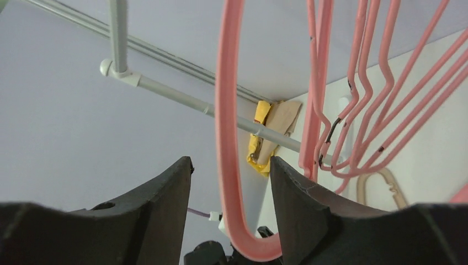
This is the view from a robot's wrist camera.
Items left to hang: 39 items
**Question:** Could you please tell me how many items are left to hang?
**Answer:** There are 39 items left to hang.

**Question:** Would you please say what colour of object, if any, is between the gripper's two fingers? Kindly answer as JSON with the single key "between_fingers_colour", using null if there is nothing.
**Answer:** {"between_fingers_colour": "pink"}

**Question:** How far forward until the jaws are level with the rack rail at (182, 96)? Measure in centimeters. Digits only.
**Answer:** 24.6

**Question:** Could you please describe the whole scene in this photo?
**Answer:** A black two-fingered gripper points towards a rack with pale grey bars, where several thin pink items that look like plastic hangers are hanging. One more pink loop is close to the camera, passing between the fingers. Behind the rack are pale surfaces, with a yellow item and a tan item further back.

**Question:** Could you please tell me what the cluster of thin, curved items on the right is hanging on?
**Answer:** On a pale grey rail

